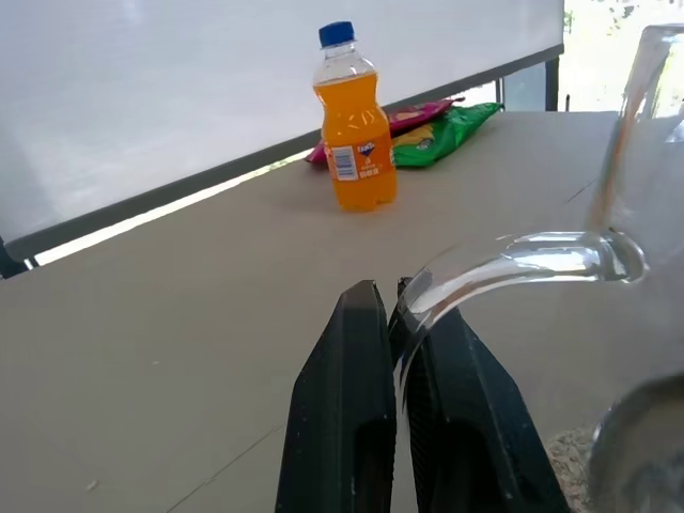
Does point <375, 366> or point <93, 481> sit farther from the camera? Answer: point <93, 481>
Does point <227, 196> or point <550, 22> sit farther from the camera? Answer: point <550, 22>
Does point <355, 358> or point <73, 155> sit farther from the camera? Answer: point <73, 155>
11 centimetres — is point <529, 435> closer than that to the camera? Answer yes or no. Answer: yes
Measure how far point <355, 358> and point <227, 196> are from each other. Answer: around 52.3 centimetres
Determine the distance from point <375, 366> to point <93, 481>. Answer: around 19.0 centimetres
Estimate the true distance between point <550, 22> and point <73, 155>. Answer: around 137.0 centimetres
